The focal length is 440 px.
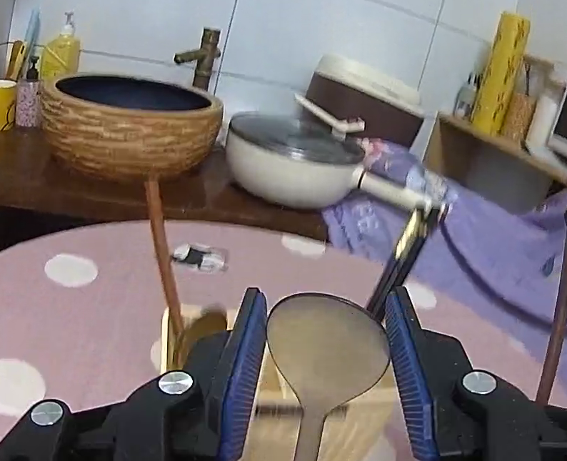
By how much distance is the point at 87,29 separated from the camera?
95.4 centimetres

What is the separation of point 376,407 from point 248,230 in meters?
0.516

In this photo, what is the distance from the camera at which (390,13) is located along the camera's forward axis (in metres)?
1.118

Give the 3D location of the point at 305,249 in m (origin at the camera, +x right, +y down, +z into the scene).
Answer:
(0.036, 0.030, 0.717)

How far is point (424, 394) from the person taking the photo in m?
0.078

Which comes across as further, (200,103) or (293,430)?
(200,103)

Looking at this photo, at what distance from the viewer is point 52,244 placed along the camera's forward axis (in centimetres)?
54.4

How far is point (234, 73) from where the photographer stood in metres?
1.107

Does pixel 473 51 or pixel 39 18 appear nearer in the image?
pixel 39 18

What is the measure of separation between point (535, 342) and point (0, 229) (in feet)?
3.393

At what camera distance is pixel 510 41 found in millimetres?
1044

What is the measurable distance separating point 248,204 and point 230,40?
502 millimetres

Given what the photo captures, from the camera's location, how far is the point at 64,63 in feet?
3.019

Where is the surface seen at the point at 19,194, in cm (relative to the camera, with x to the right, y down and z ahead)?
(-45.5, -5.1, 65.7)

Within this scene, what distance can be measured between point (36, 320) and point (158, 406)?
1.397 ft

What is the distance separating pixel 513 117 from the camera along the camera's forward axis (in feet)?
3.657

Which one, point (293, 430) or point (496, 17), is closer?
point (293, 430)
